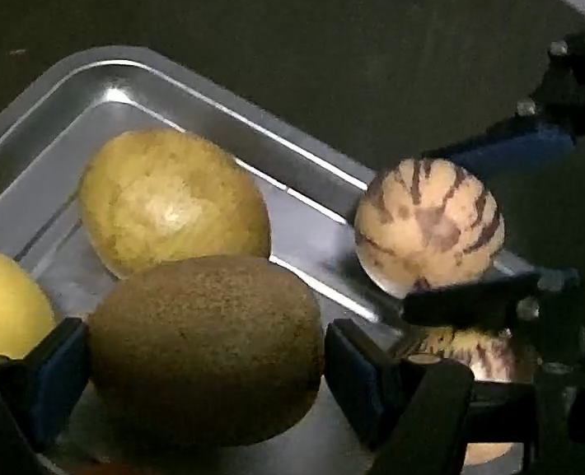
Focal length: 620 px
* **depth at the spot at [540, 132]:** 19 cm
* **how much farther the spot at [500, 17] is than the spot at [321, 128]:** 9 cm
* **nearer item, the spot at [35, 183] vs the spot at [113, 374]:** the spot at [113, 374]
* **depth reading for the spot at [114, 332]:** 14 cm
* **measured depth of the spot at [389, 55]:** 32 cm
